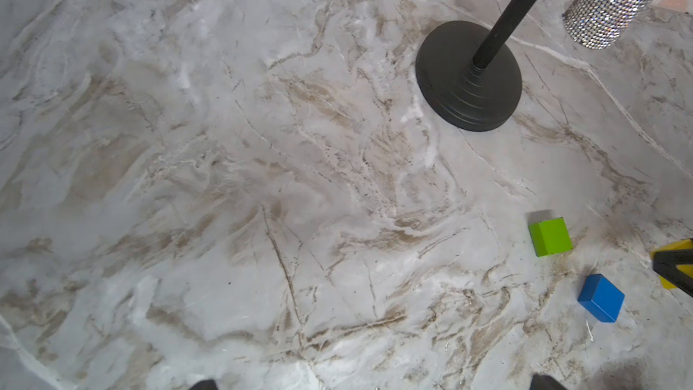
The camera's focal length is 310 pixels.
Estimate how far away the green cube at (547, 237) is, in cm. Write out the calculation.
Physical size ≈ 3.3 cm
Edges: (533, 242), (568, 232)
Size in pixels = √((568 - 533)² + (242 - 232)²) = 36 px
Depth = focal length × physical size / size in pixels = 310 × 3.3 / 36 = 28.4 cm
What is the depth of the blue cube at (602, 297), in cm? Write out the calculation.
Physical size ≈ 3.4 cm
Edges: (590, 312), (613, 285)
Size in pixels = √((613 - 590)² + (312 - 285)²) = 35 px
Depth = focal length × physical size / size in pixels = 310 × 3.4 / 35 = 30.1 cm
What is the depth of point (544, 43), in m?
0.37
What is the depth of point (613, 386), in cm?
28.3
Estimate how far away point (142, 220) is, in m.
0.22
